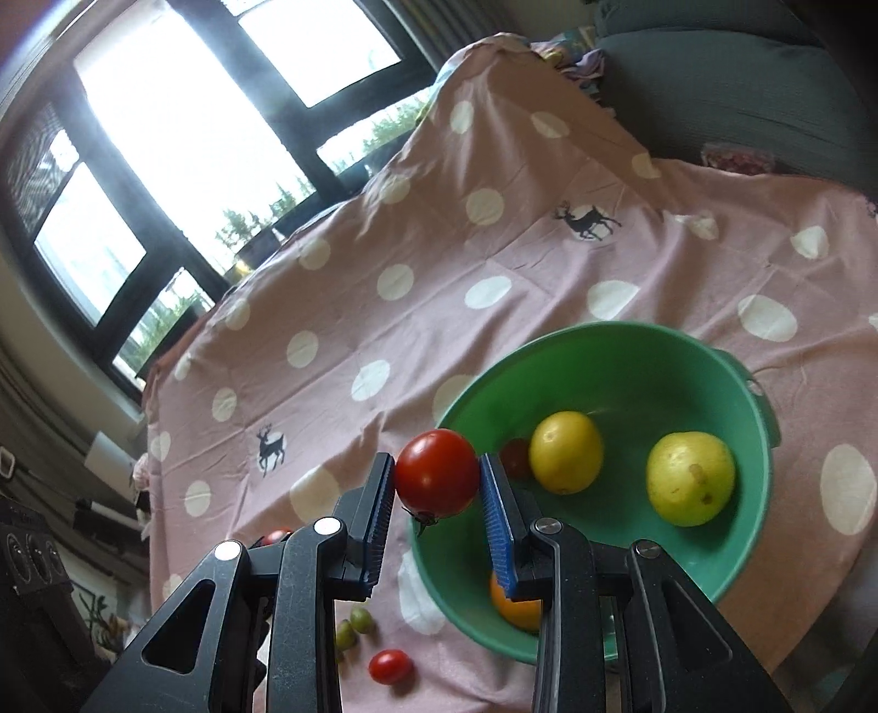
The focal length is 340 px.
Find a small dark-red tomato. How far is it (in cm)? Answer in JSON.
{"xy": [515, 458], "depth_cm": 23.7}
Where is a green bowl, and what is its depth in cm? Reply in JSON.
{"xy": [631, 351], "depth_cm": 20.0}
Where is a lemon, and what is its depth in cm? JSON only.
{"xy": [566, 453], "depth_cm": 19.7}
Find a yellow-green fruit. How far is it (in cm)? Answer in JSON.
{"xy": [691, 477], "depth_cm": 13.1}
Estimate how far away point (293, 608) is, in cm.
5.1
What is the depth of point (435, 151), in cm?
54.7
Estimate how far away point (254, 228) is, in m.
1.13
